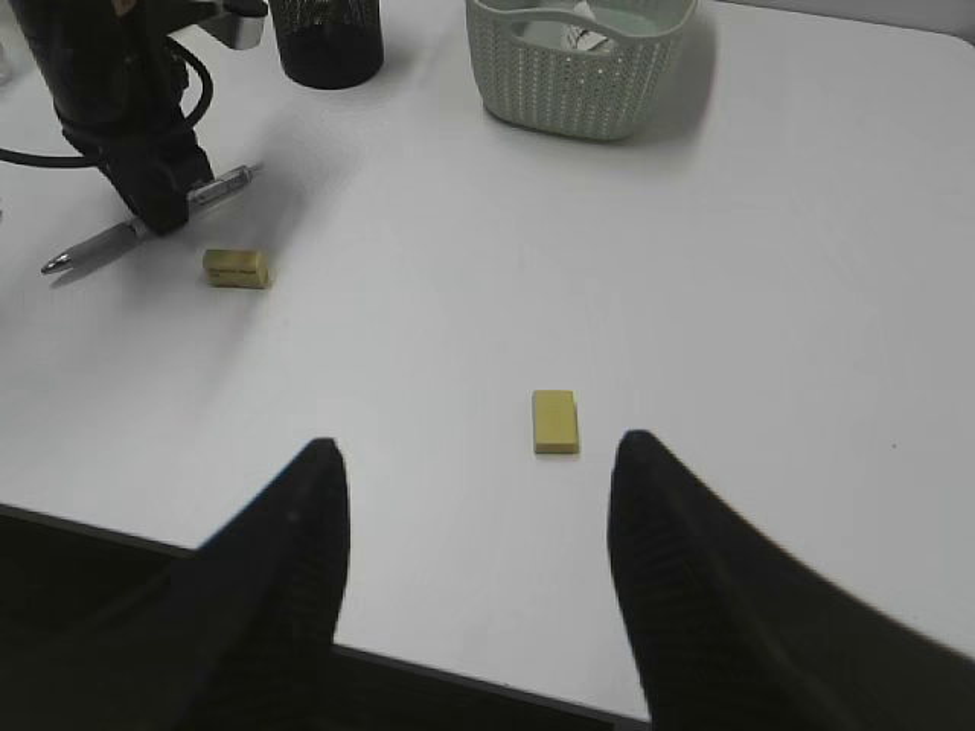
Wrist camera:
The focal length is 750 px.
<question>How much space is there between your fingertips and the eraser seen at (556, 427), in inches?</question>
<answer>10.1 in.</answer>
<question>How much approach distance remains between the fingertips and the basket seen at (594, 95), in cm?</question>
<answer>41.1 cm.</answer>
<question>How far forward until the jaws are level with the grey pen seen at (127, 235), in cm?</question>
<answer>34.3 cm.</answer>
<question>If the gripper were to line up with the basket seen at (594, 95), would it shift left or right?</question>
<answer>Right.</answer>
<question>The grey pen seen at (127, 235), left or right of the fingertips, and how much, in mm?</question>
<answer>208 mm left.</answer>
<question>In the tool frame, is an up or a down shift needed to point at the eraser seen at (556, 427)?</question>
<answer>Down.</answer>
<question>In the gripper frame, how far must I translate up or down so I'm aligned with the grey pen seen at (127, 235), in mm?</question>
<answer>58 mm down.</answer>
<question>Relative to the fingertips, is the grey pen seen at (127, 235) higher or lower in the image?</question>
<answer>Higher.</answer>
